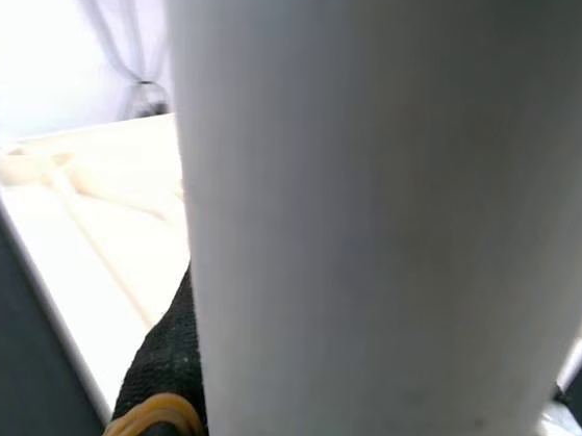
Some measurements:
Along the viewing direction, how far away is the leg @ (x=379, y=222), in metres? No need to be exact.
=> 0.05
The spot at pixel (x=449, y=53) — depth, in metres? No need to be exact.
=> 0.04
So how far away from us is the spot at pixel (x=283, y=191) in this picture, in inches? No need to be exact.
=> 2
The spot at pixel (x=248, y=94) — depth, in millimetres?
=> 44
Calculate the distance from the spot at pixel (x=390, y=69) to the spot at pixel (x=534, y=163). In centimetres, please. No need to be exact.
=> 2
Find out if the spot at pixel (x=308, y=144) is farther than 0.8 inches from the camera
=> yes
